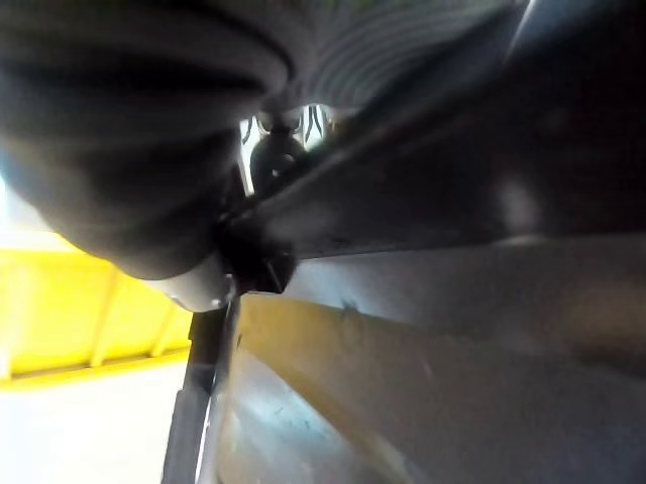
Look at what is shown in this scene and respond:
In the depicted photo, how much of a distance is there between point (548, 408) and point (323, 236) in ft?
0.17

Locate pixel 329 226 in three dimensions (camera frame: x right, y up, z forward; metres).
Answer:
(0.004, 0.006, 0.069)

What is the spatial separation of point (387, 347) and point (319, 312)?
2.4 centimetres

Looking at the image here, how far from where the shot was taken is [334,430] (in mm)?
79

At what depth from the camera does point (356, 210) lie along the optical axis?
6.1cm

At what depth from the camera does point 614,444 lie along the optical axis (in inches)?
1.35

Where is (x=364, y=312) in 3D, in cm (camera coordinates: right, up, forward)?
(1.2, -1.3, 6.9)

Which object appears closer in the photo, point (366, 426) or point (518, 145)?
point (518, 145)

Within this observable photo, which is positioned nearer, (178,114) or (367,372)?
(178,114)

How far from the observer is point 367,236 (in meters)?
0.06

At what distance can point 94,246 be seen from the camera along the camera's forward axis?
0.219 feet

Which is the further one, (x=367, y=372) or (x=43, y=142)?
(x=367, y=372)

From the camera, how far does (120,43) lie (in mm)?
39

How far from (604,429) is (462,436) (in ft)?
0.06

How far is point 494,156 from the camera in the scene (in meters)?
0.04

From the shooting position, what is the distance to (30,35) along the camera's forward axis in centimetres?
3.6

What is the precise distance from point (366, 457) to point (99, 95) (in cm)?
8.4

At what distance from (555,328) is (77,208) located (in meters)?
0.08

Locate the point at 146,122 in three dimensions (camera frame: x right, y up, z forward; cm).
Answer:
(-2.5, 2.0, 4.7)

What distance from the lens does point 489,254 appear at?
4.7 centimetres
